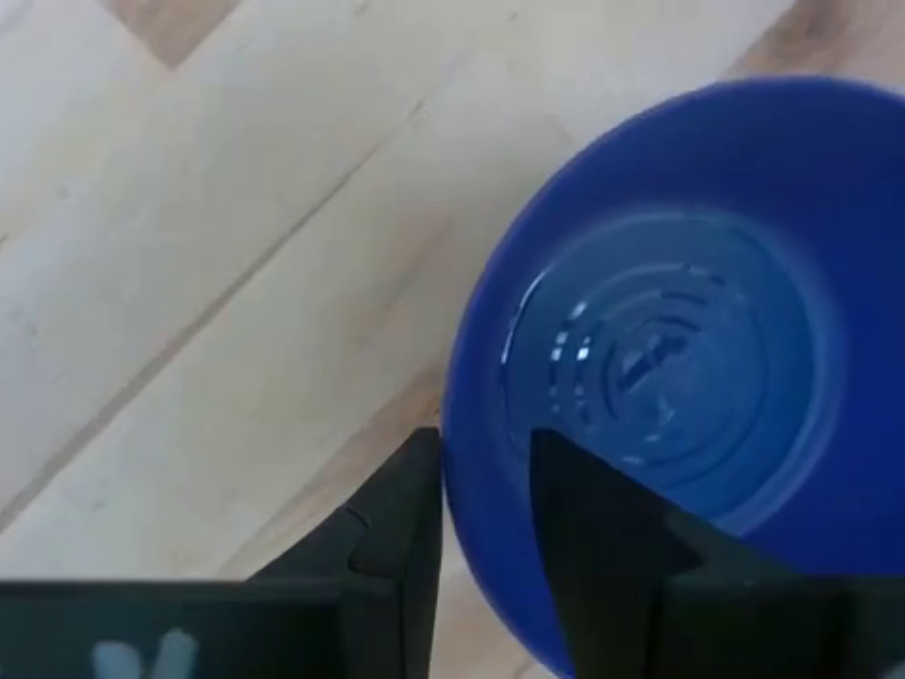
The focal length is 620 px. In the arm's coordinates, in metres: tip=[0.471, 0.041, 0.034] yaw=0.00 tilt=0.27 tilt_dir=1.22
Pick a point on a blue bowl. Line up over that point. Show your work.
Blue bowl: at (749, 308)
Going straight down, the gripper lands at: (470, 425)
Error right in the picture ≈ 0.063 m
Error up in the picture ≈ 0.023 m
Picture right, in the arm's axes = (cos(yaw), sin(yaw)) = (cos(0.00), sin(0.00)) = (1.000, 0.000)
Picture up, in the arm's axes = (-sin(yaw), cos(yaw)) = (0.000, 1.000)
Move = error right * picture right + error up * picture up = 0.063 * (1.000, 0.000) + 0.023 * (0.000, 1.000) = (0.063, 0.023) m
Goal = tip + move = (0.471, 0.041) + (0.063, 0.023) = (0.534, 0.064) m
Distance to move = sqrt(0.063^2 + 0.023^2) = 0.067 m
Lined up already (within 0.02 m)? 0.067 >= 0.02, so no
